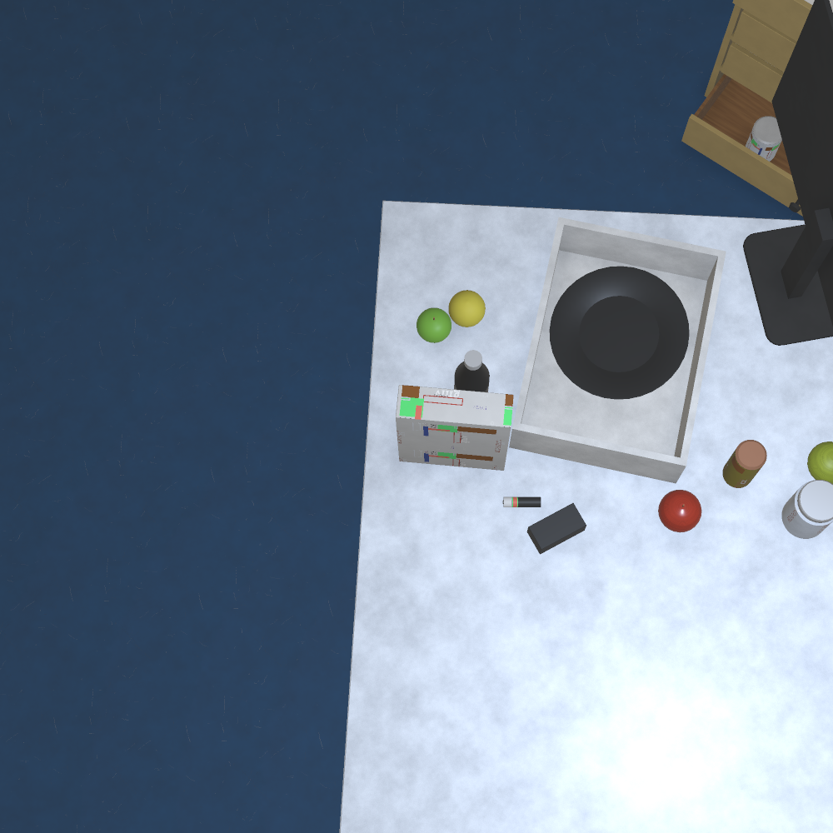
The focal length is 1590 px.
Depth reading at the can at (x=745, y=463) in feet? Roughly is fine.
around 9 ft
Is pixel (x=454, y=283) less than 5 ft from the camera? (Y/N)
N
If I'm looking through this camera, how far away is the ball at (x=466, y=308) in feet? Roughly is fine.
around 9 ft
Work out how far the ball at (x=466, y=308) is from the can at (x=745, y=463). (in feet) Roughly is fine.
around 2 ft
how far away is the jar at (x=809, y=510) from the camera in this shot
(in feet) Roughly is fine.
around 9 ft
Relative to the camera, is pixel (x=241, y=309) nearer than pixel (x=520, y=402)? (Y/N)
N
